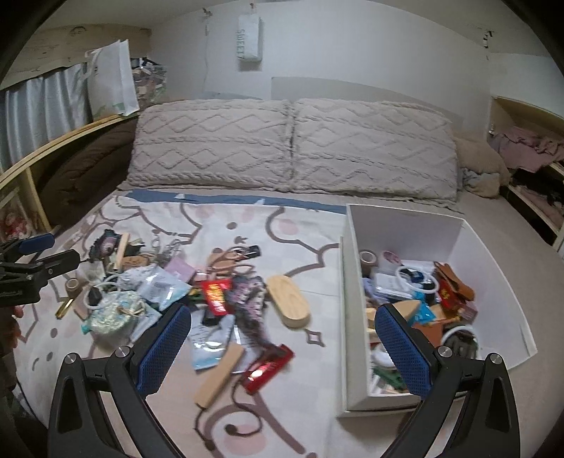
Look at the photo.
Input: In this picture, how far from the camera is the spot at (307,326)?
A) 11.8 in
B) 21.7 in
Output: A) 11.8 in
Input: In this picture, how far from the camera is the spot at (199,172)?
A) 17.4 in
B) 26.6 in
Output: B) 26.6 in
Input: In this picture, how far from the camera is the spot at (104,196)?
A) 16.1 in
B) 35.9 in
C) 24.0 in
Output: C) 24.0 in
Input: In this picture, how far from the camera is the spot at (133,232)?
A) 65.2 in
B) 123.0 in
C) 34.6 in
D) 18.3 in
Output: D) 18.3 in
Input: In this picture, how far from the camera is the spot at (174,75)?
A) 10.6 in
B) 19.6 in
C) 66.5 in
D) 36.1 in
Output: D) 36.1 in
